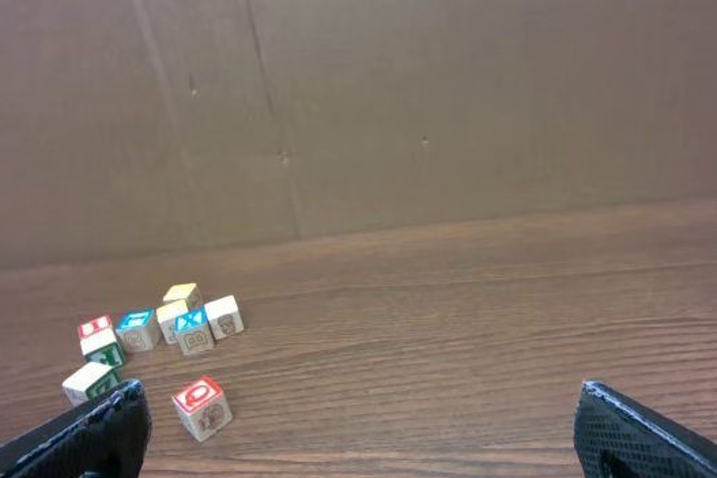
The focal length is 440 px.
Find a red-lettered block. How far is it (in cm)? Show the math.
Pixel: (202, 401)
Edges: (189, 387), (218, 431)
Apparent size = √((218 − 189)² + (431 − 387)²) = 53 px
True size ≈ 4.1 cm
Distance from the camera = focal length × true size / apparent size = 440 × 4.1 / 53 = 34.0 cm
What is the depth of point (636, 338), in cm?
36.4
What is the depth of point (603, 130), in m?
0.559
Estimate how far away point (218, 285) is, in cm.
56.6
